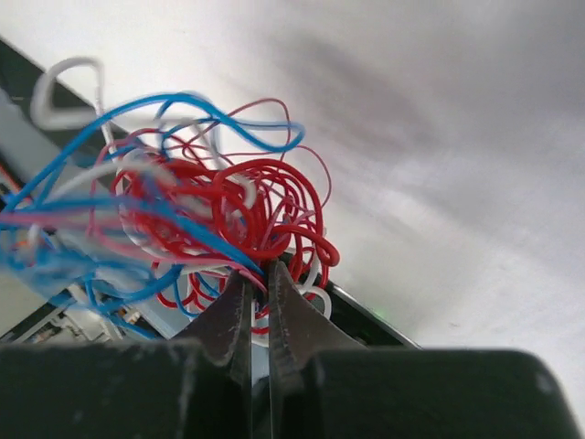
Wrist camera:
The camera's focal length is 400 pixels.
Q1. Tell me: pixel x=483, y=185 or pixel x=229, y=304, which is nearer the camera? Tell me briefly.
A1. Pixel x=229, y=304.

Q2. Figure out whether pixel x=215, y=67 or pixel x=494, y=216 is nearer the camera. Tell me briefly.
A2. Pixel x=494, y=216, by the look of it.

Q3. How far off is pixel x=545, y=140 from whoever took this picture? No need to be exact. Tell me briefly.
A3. 14 cm or so.

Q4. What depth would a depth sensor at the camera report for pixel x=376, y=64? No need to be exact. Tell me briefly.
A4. Close to 16 cm.

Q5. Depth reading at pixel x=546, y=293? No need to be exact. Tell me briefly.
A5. Depth: 18 cm.

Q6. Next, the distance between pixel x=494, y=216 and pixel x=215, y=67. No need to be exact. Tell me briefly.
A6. Roughly 16 cm in a straight line.

